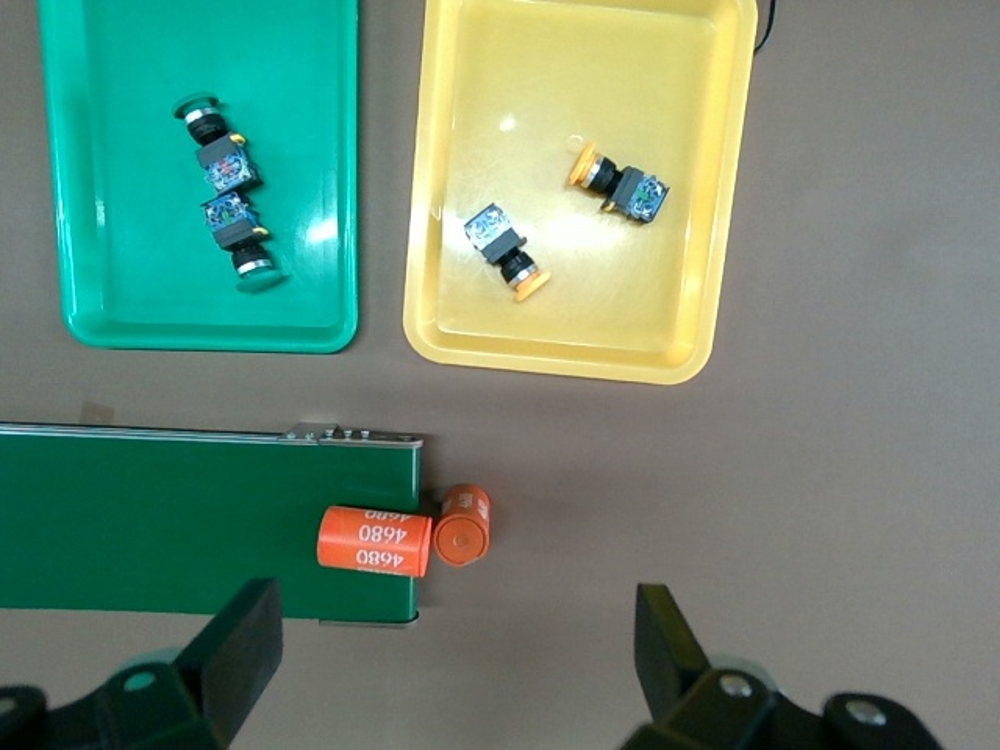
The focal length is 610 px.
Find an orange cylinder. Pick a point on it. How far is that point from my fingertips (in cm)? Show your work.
Where the fingertips would meet: pixel (464, 598), depth ≈ 16.4 cm
Orange cylinder: pixel (360, 539), depth ≈ 45.9 cm
Ahead = object depth − fingertip depth = 45.9 − 16.4 = 29.5 cm
Right of the fingertips ≈ -9.9 cm
Down from the fingertips ≈ 6.4 cm
Straight-line distance = √(ahead² + right² + down²) = √(29.5² + (-9.9)² + 6.4²) = 31.8 cm
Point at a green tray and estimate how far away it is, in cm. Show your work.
Location: (147, 274)
Opposite edges: (53, 176), (355, 176)
Span in the image = 355 − 53 = 302 px
Real span ≈ 25.1 cm
Depth = focal length × real span / span in the image = 610 × 25.1 / 302 = 50.7 cm
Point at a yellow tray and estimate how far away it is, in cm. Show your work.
Location: (525, 78)
Opposite edges: (415, 169), (731, 194)
Span in the image = √((731 − 415)² + (194 − 169)²) = 317 px
Real span ≈ 26.3 cm
Depth = focal length × real span / span in the image = 610 × 26.3 / 317 = 50.6 cm
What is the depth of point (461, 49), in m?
0.51
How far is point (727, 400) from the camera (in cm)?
55.1
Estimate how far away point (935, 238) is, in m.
0.53
